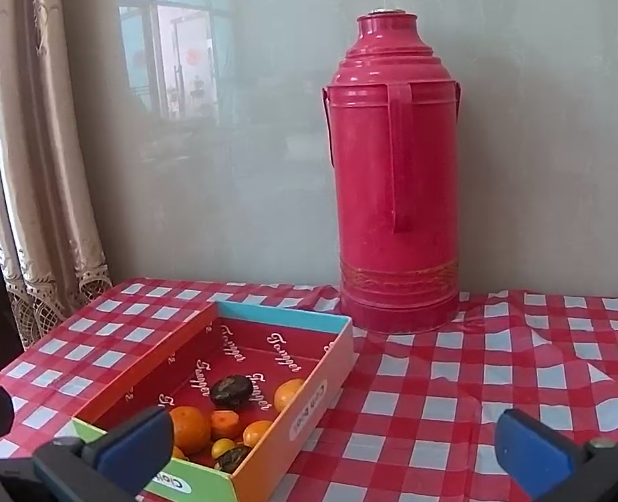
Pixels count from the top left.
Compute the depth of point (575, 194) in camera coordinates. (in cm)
60.5
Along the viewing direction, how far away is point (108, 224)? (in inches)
34.5
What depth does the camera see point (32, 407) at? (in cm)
48.3
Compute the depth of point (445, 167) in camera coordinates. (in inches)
21.2
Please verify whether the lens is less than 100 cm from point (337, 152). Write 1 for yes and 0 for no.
1
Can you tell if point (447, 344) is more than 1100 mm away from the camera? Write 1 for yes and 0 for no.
0
